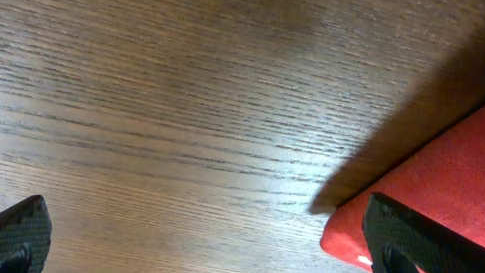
Query: Exercise: find the lateral displacement from the fingertips to the lettered red cloth at (460, 181). (in centimetres) Use signs: + is left.
Result: -9.6
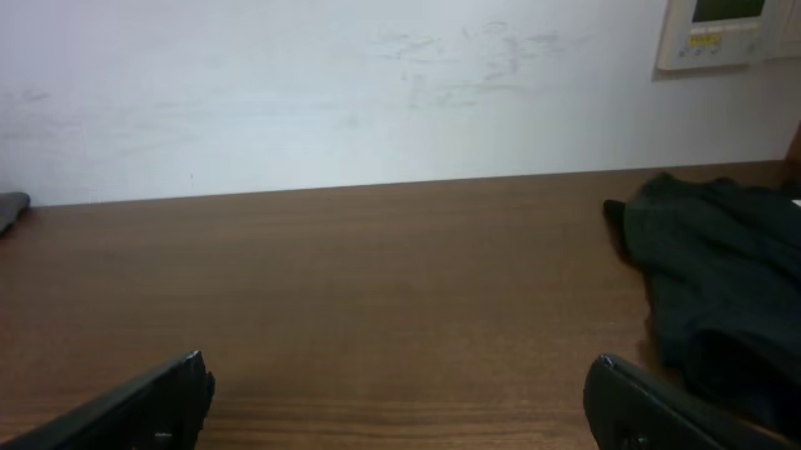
Query: Exercise: find the lateral displacement from the fingertips to the black garment at (710, 233). (in centimetres) Positive means left.
Result: -31.3
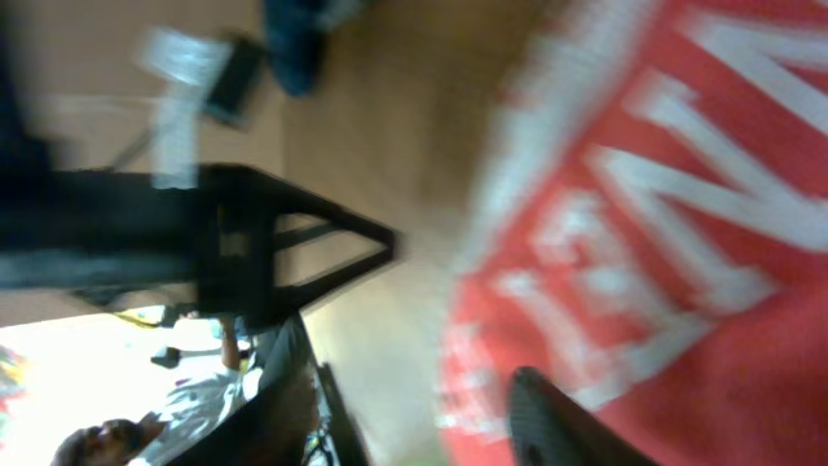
Query: Exercise: find the lateral displacement from the fingertips to the lettered red cloth at (642, 289). (in centimetres) Use signs: + is left.
Result: -7.4
